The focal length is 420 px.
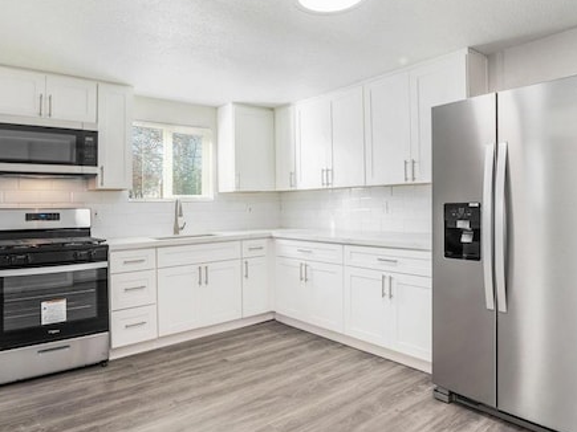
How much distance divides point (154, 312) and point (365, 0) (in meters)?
2.87

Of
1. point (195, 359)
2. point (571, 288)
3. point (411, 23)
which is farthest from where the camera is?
point (195, 359)

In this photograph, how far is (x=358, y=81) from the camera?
3820 mm

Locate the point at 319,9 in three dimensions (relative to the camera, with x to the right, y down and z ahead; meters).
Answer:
(0.17, -1.14, 2.31)

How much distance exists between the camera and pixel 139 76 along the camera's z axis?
3587mm

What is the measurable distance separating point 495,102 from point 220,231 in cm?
319

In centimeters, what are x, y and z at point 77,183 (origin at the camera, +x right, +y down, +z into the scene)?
(-191, -30, 383)

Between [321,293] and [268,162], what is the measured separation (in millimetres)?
1741

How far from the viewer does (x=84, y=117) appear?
362 cm

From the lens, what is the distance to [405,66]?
3421 mm

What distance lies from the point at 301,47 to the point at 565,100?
167 centimetres

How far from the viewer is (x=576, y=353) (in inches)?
81.9

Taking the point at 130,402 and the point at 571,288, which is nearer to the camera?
the point at 571,288

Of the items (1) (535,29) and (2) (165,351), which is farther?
(2) (165,351)

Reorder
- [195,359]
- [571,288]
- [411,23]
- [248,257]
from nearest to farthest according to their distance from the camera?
1. [571,288]
2. [411,23]
3. [195,359]
4. [248,257]

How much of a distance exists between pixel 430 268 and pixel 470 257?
0.52 m

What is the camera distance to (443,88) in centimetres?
317

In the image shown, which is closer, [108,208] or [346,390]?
[346,390]

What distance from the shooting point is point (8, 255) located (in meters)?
2.96

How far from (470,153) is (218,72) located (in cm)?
212

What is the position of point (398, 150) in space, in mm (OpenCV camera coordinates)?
(912, -549, 3509)

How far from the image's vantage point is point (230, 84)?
3865mm

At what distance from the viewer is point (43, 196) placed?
365cm
